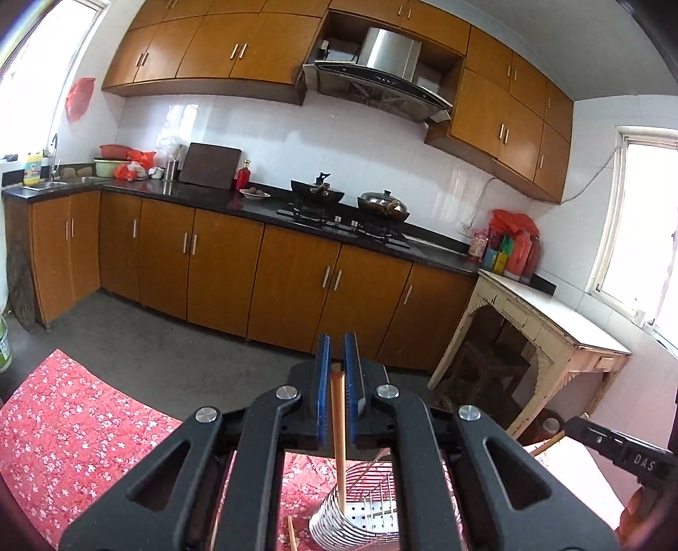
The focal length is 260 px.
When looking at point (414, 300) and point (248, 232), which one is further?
point (414, 300)

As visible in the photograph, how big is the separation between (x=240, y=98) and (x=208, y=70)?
1.313 ft

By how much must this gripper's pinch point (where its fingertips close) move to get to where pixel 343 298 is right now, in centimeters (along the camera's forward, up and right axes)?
(118.2, -7.9, 2.5)

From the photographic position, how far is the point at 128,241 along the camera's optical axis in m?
1.13

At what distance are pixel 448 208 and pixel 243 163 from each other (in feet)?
4.80

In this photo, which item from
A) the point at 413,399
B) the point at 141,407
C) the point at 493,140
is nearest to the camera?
the point at 413,399

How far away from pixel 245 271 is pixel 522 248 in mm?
1738

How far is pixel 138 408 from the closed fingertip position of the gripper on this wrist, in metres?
0.35

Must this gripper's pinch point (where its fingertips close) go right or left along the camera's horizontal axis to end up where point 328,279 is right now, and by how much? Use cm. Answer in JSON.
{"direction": "left", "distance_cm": 4.6}

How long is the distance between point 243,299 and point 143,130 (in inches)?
64.60

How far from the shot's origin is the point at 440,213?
1.75 metres

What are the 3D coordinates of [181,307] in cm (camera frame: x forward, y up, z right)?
(128.5, -17.9, -89.0)

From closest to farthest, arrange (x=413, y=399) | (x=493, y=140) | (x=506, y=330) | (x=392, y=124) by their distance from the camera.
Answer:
(x=413, y=399)
(x=493, y=140)
(x=506, y=330)
(x=392, y=124)

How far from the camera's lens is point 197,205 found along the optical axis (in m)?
1.11

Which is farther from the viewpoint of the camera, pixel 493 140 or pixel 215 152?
pixel 215 152

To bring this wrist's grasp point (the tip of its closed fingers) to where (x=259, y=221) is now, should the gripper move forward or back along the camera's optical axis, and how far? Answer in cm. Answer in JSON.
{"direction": "forward", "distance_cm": 102.8}

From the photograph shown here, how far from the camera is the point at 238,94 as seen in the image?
1.35 m

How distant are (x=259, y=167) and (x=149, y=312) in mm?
1179

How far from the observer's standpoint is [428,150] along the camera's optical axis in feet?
5.24

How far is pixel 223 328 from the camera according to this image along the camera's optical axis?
134.4cm

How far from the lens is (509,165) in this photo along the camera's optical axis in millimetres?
1295

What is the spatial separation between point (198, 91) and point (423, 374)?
8.099ft

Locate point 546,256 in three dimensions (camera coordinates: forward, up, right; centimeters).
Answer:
(151.6, 14.2, 157.9)

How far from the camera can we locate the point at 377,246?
123.7 cm

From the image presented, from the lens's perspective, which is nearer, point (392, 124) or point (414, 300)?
point (414, 300)

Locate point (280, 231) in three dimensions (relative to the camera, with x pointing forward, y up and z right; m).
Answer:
(1.181, 0.205, -0.266)

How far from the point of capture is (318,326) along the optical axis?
136.4cm
